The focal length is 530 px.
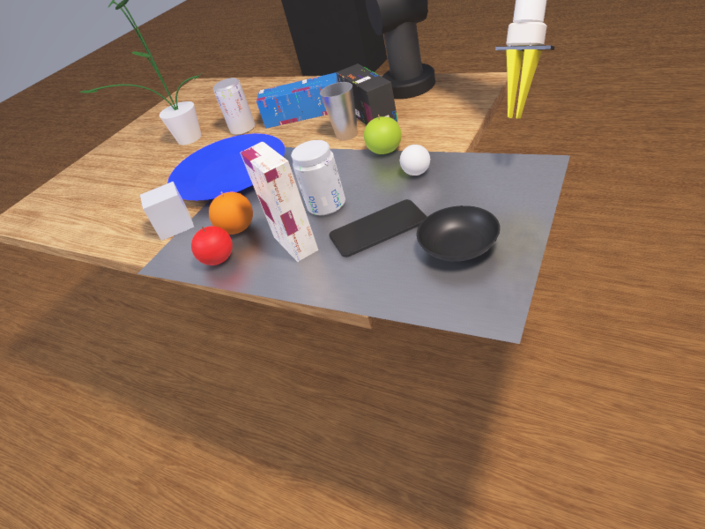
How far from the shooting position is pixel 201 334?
1.797 metres

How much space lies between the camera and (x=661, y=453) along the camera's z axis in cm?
117.7

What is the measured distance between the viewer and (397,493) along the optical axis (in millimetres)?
1240

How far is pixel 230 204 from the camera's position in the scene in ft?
3.060

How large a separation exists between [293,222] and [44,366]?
1.484 m

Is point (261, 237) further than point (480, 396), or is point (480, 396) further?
point (480, 396)

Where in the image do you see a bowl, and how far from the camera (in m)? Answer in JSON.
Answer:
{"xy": [458, 233], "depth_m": 0.836}

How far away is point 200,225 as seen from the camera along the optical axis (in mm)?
1031

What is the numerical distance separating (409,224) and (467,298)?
193mm

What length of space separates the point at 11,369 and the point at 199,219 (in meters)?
1.319

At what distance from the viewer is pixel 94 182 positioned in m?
1.289

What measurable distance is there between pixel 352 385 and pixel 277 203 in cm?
83.4

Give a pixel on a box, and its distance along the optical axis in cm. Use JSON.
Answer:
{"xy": [166, 211], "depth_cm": 99.0}

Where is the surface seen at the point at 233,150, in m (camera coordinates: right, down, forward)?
(-0.278, -0.268, 1.233)

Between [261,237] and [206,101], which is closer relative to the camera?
[261,237]

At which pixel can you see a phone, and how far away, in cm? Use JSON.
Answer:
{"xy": [376, 227], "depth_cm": 88.6}

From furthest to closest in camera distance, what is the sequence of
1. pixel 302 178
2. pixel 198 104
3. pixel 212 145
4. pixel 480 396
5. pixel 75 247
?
pixel 198 104
pixel 480 396
pixel 212 145
pixel 75 247
pixel 302 178

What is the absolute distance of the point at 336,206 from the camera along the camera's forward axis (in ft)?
3.121

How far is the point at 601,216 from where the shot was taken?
1803 mm

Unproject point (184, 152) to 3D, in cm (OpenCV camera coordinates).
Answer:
(-41.6, -27.6, 130.1)

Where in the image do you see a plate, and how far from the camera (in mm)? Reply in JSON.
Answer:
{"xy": [218, 167], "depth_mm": 1190}
